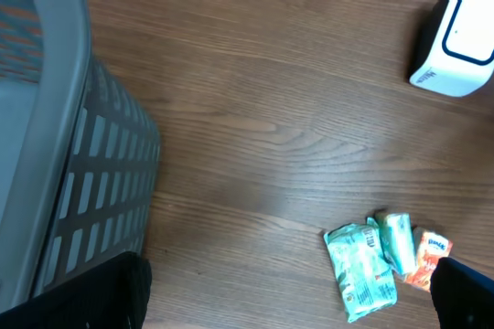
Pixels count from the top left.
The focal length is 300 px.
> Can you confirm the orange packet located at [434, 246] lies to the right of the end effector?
yes
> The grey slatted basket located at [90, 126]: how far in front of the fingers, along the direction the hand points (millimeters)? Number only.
94
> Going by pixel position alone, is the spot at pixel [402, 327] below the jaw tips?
yes
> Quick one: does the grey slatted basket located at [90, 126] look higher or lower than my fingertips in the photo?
higher
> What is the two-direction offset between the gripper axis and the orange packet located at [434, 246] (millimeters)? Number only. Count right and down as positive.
[195, 199]
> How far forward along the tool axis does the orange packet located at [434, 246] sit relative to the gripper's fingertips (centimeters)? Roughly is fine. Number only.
24
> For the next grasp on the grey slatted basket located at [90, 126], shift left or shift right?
left
